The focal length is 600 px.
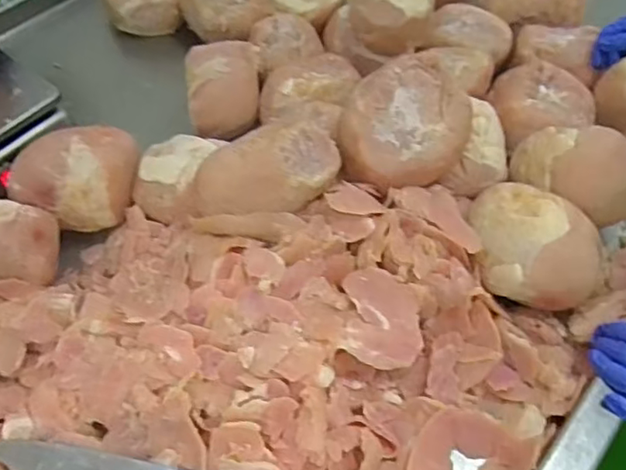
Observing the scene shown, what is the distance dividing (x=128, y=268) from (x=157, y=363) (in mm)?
147

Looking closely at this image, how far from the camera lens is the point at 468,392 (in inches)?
23.00

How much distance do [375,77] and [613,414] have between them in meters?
0.401

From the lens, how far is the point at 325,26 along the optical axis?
0.908 m

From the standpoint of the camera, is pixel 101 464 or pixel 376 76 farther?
pixel 376 76

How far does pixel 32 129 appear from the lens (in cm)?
73.6

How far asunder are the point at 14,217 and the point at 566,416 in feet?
1.876

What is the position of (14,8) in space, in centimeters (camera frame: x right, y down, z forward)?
(-48.6, -36.9, 97.8)

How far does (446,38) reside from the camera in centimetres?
85.1

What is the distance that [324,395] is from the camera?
1.770ft

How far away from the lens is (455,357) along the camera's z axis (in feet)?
1.964

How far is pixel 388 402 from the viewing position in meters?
0.578

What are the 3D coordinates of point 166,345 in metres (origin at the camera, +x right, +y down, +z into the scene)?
(-0.137, 0.103, 0.561)

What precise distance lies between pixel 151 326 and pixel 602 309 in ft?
1.480

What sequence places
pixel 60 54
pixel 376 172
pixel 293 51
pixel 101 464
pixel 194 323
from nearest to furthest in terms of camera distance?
pixel 101 464 < pixel 194 323 < pixel 376 172 < pixel 293 51 < pixel 60 54

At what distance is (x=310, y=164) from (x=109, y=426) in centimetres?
31.8

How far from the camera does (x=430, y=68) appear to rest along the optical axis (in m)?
0.664

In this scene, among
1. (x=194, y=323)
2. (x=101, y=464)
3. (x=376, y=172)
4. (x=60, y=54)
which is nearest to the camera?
(x=101, y=464)

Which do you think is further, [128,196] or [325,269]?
[128,196]

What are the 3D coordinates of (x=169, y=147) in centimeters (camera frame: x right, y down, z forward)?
(-17.0, -10.3, 71.0)

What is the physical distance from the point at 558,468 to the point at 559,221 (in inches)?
8.85

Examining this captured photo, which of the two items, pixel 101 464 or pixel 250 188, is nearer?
pixel 101 464

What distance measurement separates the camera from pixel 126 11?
0.932 metres
